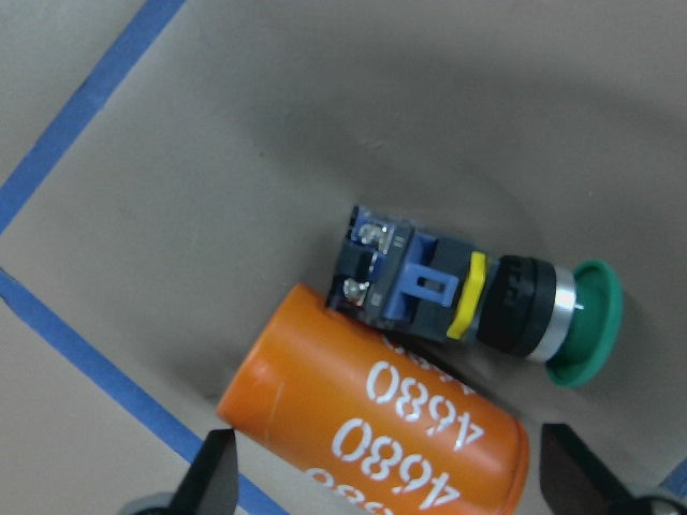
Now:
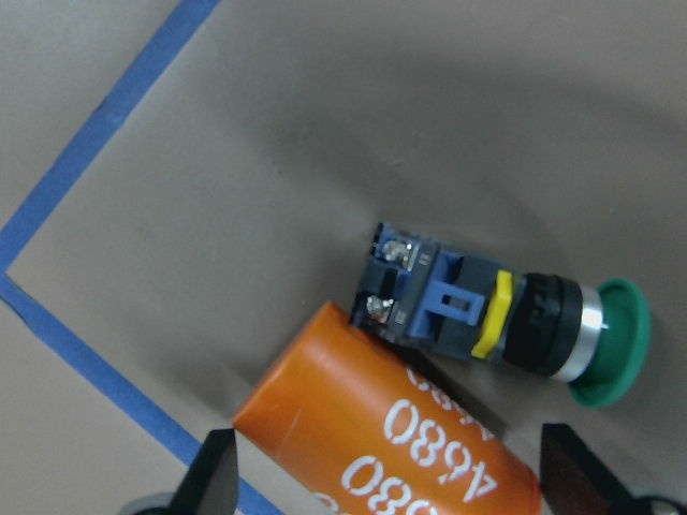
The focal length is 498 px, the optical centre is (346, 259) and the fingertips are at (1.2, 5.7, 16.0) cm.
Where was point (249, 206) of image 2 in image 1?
[231, 188]
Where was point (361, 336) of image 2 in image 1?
[338, 318]
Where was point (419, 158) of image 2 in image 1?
[400, 140]
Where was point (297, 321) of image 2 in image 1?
[277, 302]
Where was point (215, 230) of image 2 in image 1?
[196, 211]
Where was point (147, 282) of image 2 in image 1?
[129, 264]
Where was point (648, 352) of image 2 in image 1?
[620, 331]
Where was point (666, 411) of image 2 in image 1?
[640, 392]
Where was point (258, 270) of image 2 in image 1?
[239, 253]
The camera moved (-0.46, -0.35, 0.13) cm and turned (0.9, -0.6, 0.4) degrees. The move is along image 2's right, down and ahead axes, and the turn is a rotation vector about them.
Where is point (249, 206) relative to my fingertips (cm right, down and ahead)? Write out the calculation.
Match in image 1: (231, 188)
Lens distortion: small
Corrected for the turn = (231, 188) rotated by (-0.9, 0.6, -0.4) degrees = (236, 197)
Disparity in x = 236 − 249 = -13 px
Pixels from centre = 236 − 346 = -110 px
Depth = (focal length × move right − pixels from centre × move ahead) ÷ disparity = (498 × (-0.46) − (-110) × 0.13) ÷ (-13) = (-229.08 − (-14.3)) ÷ (-13) = -214.78 ÷ (-13) = 16.5 cm
Right of the camera = (x − centre x) × depth ÷ focal length = (249 − 346) × 16.5 ÷ 498 = -3.2 cm
Down from the camera = (y − centre y) × depth ÷ focal length = (206 − 259) × 16.5 ÷ 498 = -1.8 cm
Offset = (right, down, depth) − fingertips = (-3.2, -1.8, 16.5) − (1.2, 5.7, 16.0) = (-4.4, -7.5, 0.5) cm
Between the fingers? no
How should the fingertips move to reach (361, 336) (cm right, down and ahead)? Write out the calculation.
Match in image 1: (338, 318)
Lens distortion: small
Corrected for the turn = (338, 318) rotated by (-0.9, 0.6, -0.4) degrees = (344, 326)
Disparity in x = 344 − 361 = -17 px
Pixels from centre = 344 − 346 = -2 px
Depth = (focal length × move right − pixels from centre × move ahead) ÷ disparity = (498 × (-0.46) − (-2) × 0.13) ÷ (-17) = (-229.08 − (-0.26)) ÷ (-17) = -228.82 ÷ (-17) = 13.5 cm
Right of the camera = (x − centre x) × depth ÷ focal length = (361 − 346) × 13.5 ÷ 498 = 0.4 cm
Down from the camera = (y − centre y) × depth ÷ focal length = (336 − 259) × 13.5 ÷ 498 = 2.1 cm
Offset = (right, down, depth) − fingertips = (0.4, 2.1, 13.5) − (1.2, 5.7, 16.0) = (-0.8, -3.6, -2.5) cm
Between the fingers? no
